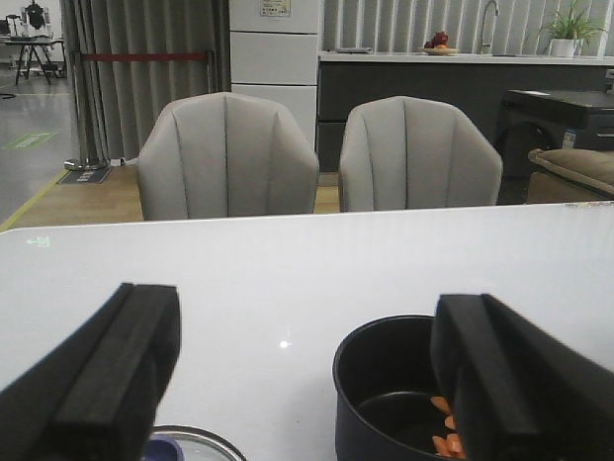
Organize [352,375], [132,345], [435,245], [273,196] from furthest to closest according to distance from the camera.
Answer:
[273,196] > [435,245] > [352,375] > [132,345]

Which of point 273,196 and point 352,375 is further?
point 273,196

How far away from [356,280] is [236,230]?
0.26 m

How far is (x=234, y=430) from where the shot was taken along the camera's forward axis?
442mm

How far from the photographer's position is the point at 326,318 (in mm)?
607

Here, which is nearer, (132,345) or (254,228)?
(132,345)

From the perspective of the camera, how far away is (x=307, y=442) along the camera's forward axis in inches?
16.89

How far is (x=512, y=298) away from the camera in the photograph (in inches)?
26.21

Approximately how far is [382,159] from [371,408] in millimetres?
965

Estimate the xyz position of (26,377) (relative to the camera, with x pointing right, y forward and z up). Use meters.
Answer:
(-0.044, 0.078, -0.023)

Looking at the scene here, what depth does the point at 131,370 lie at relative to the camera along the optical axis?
0.08m

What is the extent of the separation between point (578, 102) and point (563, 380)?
2.09 meters

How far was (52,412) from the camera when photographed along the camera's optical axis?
7.2 centimetres

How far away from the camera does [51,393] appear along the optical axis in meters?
0.07

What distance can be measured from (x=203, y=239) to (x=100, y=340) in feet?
2.41

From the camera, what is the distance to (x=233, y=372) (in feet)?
1.68

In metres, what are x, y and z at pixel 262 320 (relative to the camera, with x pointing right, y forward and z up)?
(-0.054, 0.600, -0.109)

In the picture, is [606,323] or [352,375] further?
[606,323]

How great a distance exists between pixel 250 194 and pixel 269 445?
37.18 inches

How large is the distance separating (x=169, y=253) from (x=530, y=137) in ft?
5.68

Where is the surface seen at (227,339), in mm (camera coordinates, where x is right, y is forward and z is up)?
(-90, 562, -124)

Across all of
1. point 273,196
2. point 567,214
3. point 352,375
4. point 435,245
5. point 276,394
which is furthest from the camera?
point 273,196

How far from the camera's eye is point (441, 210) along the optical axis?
97.0 cm
